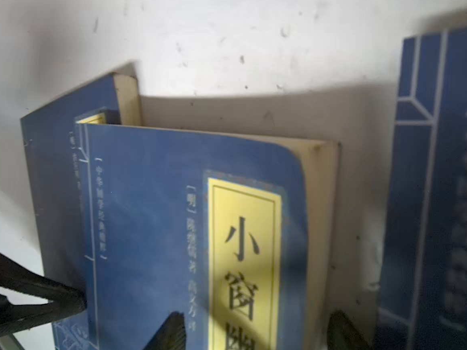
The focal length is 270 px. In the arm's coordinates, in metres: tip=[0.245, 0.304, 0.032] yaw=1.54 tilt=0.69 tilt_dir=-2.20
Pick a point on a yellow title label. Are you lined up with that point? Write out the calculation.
Yellow title label: pixel (245, 288)
Going straight down, the gripper lands at: (255, 325)
Error right in the image ≈ -0.001 m
Error up in the image ≈ 0.014 m
Image right, in the arm's axes = (cos(yaw), sin(yaw)) = (cos(1.54), sin(1.54)) = (0.031, 1.000)
Image up, in the arm's axes = (-sin(yaw), cos(yaw)) = (-1.000, 0.031)
Move = error right × image right + error up × image up = -0.001 × (0.031, 1.000) + 0.014 × (-1.000, 0.031) = (-0.014, -0.001) m
Target = tip + move = (0.245, 0.304) + (-0.014, -0.001) = (0.231, 0.303) m
Distance to move = √((-0.014)² + (-0.001)²) = 0.014 m
Lined up (within 0.02 m)? 0.014 < 0.02, so yes
